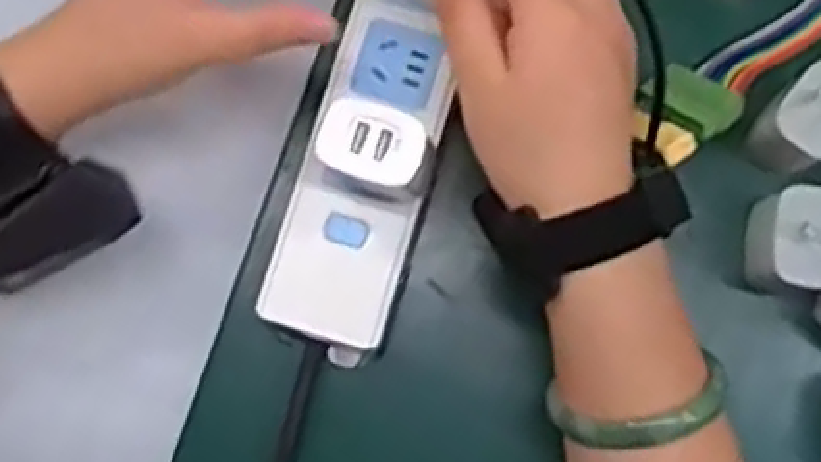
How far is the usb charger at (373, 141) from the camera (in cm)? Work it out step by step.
Opposite edges: (319, 125), (428, 168)
Physical span ≈ 4.7 cm
Apparent span = √((428 − 319)² + (168 − 125)²) = 117 px
Focal length ≈ 1150 px
Distance = focal length × physical span ÷ apparent span = 1150 × 4.7 ÷ 117 = 46.2 cm
